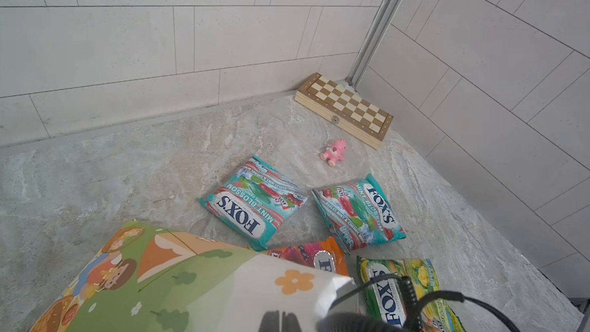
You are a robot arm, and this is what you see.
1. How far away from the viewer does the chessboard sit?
about 700 mm
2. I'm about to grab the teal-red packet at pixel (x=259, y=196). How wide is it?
about 117 mm
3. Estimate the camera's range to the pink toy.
about 595 mm
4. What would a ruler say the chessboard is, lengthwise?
about 243 mm
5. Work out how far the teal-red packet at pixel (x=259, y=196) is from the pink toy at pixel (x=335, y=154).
about 211 mm
